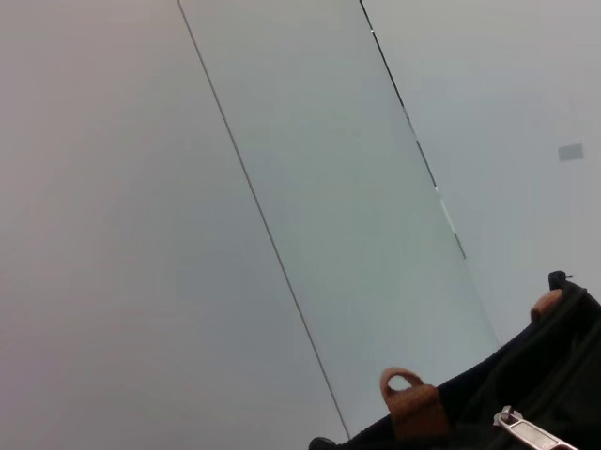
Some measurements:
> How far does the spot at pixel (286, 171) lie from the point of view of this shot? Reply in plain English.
Measured from the camera, the spot at pixel (286, 171) is 71.6 centimetres away.
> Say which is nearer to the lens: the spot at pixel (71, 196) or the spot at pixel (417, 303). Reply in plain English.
Of the spot at pixel (71, 196) and the spot at pixel (417, 303), the one in front from the camera's view is the spot at pixel (71, 196).
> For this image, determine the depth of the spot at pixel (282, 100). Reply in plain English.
The depth of the spot at pixel (282, 100) is 75.4 centimetres.
